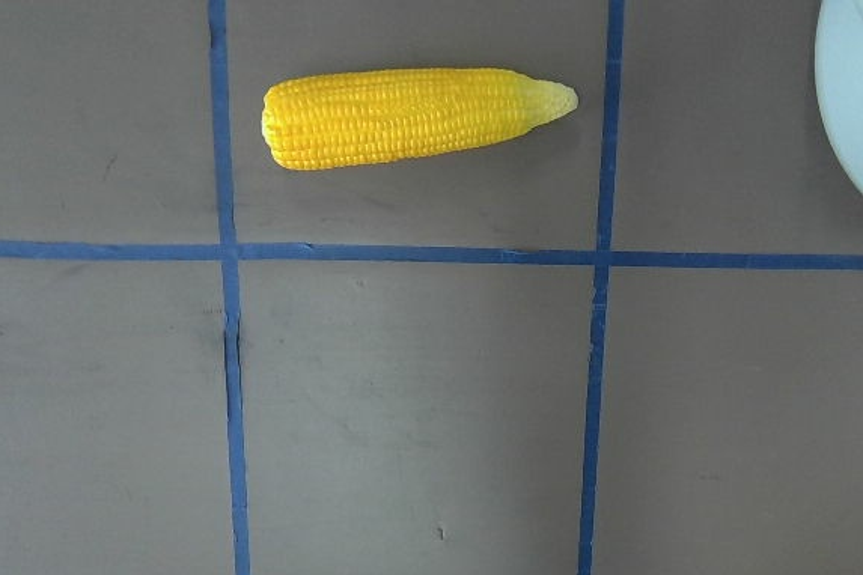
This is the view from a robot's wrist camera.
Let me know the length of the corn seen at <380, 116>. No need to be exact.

Roughly 18 centimeters.

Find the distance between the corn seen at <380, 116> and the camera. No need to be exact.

Roughly 39 centimeters.

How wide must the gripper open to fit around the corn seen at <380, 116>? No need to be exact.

Roughly 5 centimeters.

